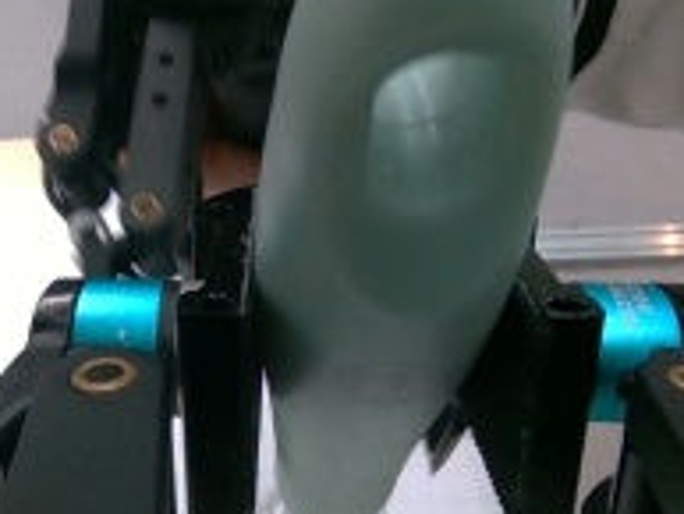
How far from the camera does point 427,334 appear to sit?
0.288 feet

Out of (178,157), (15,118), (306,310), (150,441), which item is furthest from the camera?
(15,118)

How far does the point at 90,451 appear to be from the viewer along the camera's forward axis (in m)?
0.060

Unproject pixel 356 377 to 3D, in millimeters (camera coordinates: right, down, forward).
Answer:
(1, 14, 92)

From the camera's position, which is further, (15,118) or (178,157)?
(15,118)

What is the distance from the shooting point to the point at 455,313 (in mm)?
86

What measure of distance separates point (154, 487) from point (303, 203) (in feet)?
0.102

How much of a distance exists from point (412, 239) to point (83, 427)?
1.42 inches

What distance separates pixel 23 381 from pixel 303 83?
0.136 feet

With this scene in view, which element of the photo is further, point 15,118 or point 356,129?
point 15,118

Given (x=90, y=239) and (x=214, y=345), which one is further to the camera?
(x=90, y=239)

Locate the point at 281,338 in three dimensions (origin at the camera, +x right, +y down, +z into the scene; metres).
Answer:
(-0.007, 0.010, 0.091)

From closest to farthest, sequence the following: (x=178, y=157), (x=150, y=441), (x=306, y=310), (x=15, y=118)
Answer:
(x=150, y=441), (x=306, y=310), (x=178, y=157), (x=15, y=118)

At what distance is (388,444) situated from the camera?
0.353ft

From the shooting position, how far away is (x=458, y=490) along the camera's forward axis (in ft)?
1.246

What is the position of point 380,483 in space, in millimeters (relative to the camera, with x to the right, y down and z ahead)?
(6, 35, 122)

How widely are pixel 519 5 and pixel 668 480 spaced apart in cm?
4.2

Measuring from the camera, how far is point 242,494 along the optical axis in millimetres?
89

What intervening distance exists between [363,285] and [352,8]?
0.097ft

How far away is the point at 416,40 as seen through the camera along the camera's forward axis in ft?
0.213

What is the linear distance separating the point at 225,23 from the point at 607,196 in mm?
1444

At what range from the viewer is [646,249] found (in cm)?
137.9

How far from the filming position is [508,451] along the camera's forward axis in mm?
92
